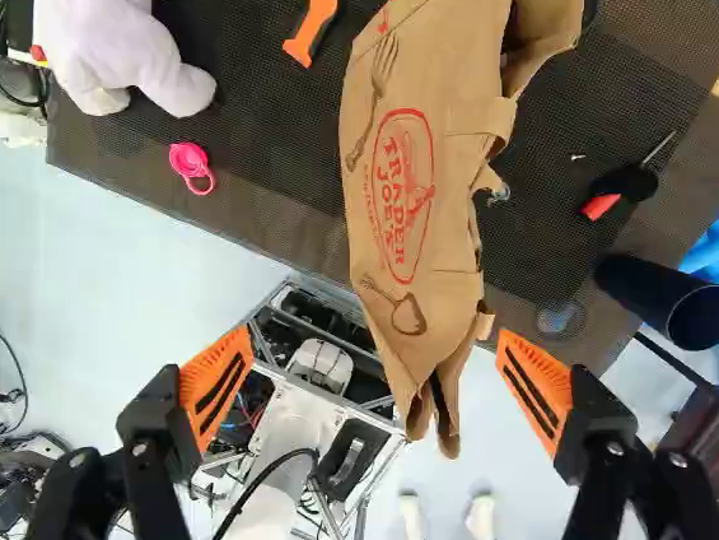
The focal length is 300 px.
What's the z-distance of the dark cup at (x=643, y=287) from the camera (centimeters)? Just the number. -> 39.2
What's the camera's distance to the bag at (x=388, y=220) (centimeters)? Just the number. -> 38.4
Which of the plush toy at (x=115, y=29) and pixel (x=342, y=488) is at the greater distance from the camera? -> pixel (x=342, y=488)
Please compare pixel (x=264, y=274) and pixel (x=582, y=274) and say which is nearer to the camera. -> pixel (x=582, y=274)
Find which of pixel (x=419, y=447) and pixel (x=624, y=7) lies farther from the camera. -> pixel (x=419, y=447)
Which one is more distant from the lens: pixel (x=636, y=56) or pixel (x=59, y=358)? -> pixel (x=59, y=358)
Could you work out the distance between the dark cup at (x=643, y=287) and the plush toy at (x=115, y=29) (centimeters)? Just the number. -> 74.8
